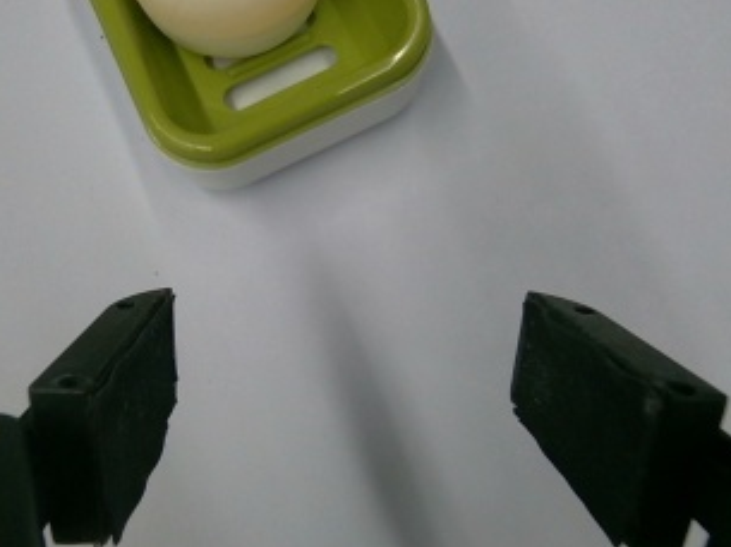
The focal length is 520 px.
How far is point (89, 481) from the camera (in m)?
0.07
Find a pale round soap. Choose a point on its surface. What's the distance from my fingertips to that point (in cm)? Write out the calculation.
Where the fingertips would meet: pixel (335, 313), depth ≈ 11.2 cm
Pale round soap: pixel (228, 25), depth ≈ 15.8 cm
Ahead = object depth − fingertip depth = 15.8 − 11.2 = 4.6 cm
Right of the fingertips ≈ -2.9 cm
Down from the fingertips ≈ -8.5 cm
Straight-line distance = √(ahead² + right² + down²) = √(4.6² + (-2.9)² + (-8.5)²) = 10.1 cm
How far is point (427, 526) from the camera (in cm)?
16.4
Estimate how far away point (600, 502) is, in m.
0.07
